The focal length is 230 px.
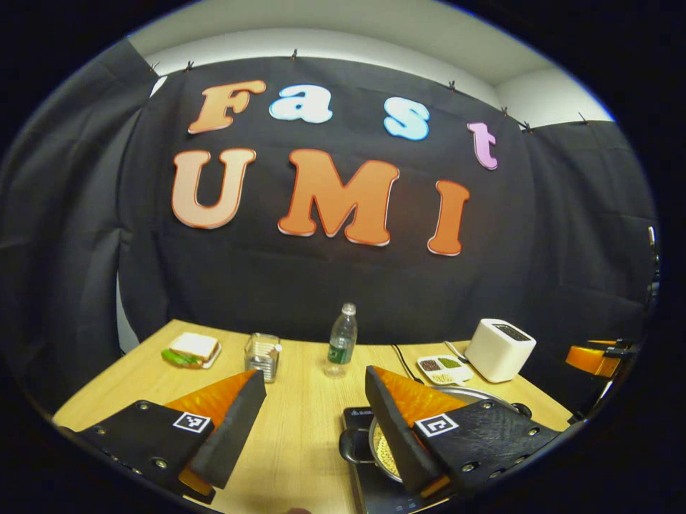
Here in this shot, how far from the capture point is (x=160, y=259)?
69.5cm

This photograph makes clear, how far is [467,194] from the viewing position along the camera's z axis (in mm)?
795

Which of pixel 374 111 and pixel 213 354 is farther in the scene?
pixel 374 111

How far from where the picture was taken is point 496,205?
2.699 feet

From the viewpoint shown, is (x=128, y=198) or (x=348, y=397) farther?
(x=128, y=198)

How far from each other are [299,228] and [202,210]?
1.166 feet

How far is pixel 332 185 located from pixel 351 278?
1.187ft

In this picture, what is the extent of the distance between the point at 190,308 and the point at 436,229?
100.7cm

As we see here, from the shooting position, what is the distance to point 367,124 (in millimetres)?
703

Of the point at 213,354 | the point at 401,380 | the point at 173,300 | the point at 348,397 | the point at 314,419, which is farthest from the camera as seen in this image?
the point at 173,300

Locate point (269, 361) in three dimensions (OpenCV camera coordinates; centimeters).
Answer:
(-16.3, 27.4, 45.3)

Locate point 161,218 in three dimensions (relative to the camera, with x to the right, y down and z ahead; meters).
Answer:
(-0.679, -0.171, 0.650)

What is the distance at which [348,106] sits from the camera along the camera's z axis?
0.682 metres

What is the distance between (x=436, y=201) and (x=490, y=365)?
65.7 centimetres

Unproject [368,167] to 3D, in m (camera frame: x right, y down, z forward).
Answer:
(0.093, -0.345, 0.720)

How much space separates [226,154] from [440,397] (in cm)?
85.6

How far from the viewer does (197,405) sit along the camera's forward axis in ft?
0.229

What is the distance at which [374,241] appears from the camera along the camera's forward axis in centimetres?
76.5

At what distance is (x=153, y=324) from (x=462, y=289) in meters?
1.346

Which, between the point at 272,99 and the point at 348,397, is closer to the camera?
the point at 348,397

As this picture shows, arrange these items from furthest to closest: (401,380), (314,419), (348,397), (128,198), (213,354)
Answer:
(128,198) > (213,354) > (348,397) > (314,419) > (401,380)

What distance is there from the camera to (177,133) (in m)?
0.588

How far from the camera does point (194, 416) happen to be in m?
0.058
